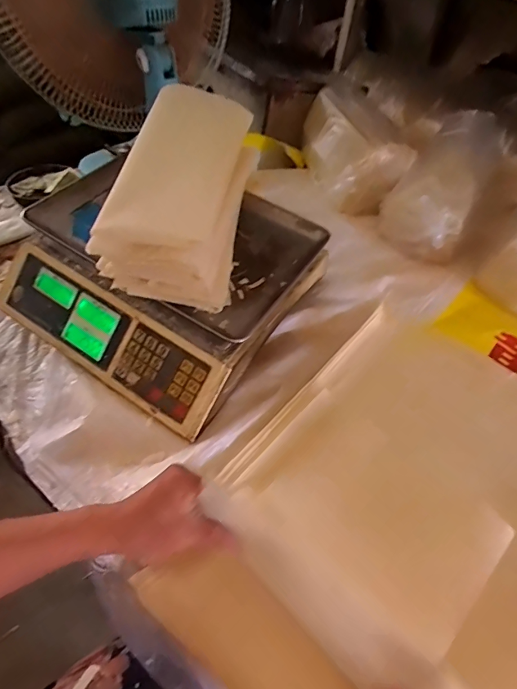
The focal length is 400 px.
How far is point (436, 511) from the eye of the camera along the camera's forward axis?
0.40 metres

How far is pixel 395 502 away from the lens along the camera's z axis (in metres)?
0.41

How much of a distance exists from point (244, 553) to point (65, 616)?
0.62 metres

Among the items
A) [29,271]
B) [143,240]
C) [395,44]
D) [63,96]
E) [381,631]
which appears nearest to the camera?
[381,631]

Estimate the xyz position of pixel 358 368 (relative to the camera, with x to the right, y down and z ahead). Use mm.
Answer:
(132, 32, 530)

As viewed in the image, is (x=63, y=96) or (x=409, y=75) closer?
(x=63, y=96)

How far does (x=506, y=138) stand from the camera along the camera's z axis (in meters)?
0.77

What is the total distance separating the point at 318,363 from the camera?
0.53 meters

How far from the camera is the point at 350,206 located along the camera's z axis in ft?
2.36

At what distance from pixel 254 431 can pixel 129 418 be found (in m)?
0.15

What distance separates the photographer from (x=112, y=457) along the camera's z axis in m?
0.45

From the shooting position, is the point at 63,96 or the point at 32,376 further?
the point at 63,96

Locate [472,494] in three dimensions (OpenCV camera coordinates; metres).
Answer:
(0.224, 0.157, 0.418)

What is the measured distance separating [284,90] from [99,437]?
737 mm

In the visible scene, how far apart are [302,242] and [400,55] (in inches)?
42.08

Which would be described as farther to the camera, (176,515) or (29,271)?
(29,271)

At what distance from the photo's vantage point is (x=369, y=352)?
548 mm

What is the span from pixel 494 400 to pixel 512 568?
0.20m

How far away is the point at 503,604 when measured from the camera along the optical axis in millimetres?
360

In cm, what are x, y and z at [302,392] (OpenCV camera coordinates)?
(5.5, 6.0, 50.2)

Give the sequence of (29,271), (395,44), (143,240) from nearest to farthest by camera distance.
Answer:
(143,240) < (29,271) < (395,44)

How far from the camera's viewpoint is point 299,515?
1.253 feet

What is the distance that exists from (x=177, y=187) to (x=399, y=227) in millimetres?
386
